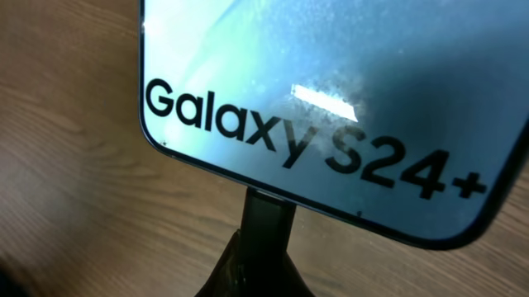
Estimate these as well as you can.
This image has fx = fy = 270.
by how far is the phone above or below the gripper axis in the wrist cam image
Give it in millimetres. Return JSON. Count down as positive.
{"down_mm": -59}
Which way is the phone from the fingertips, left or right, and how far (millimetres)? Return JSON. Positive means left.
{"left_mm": -15}
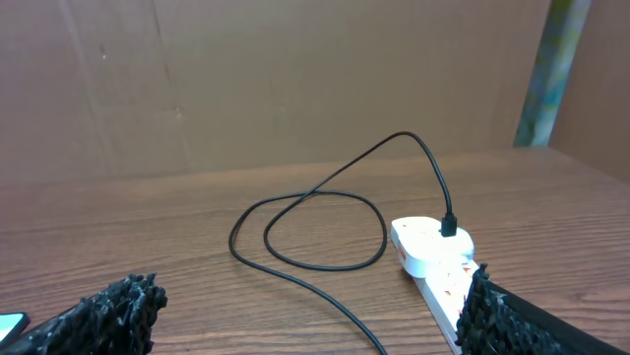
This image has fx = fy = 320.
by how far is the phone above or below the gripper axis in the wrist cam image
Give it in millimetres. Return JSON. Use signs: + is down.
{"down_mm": 185}
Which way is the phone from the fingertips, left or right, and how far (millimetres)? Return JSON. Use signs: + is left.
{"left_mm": 283}
